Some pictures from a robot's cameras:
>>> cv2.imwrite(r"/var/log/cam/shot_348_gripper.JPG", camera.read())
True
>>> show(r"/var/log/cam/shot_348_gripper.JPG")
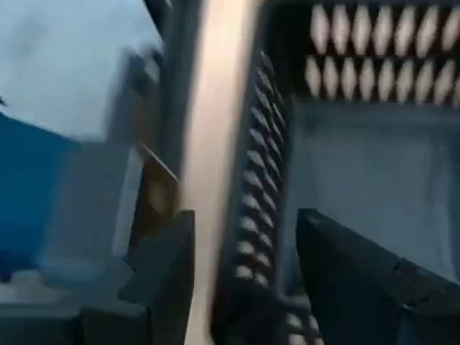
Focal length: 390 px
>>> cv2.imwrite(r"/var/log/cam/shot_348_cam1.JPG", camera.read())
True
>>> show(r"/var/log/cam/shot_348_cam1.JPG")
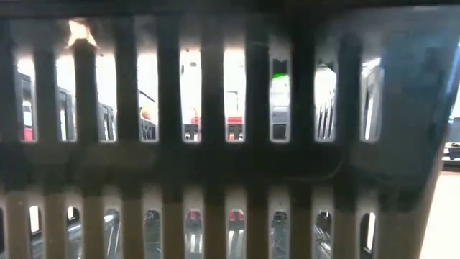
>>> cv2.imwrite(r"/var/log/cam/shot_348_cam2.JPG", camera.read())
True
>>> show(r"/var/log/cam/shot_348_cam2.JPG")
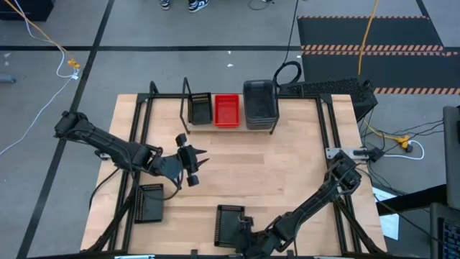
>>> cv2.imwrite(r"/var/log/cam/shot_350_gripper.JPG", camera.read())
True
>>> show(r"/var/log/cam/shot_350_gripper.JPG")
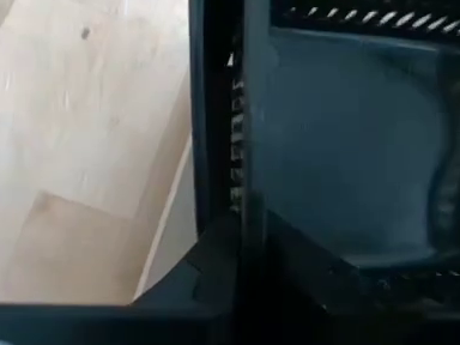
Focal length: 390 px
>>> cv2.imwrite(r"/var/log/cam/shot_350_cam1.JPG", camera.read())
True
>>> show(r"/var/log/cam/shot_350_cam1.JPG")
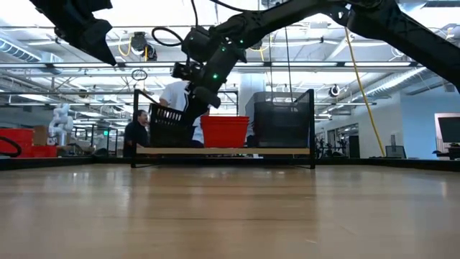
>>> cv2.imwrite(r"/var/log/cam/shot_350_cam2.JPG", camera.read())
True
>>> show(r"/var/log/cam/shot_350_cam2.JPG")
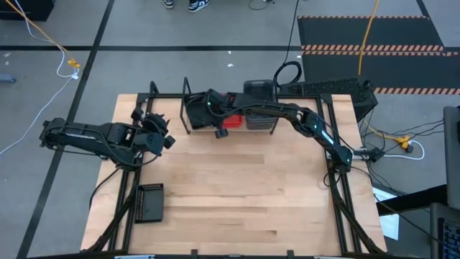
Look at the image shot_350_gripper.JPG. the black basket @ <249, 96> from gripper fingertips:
4.1 cm.
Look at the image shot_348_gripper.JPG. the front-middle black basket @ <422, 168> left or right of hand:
Right.
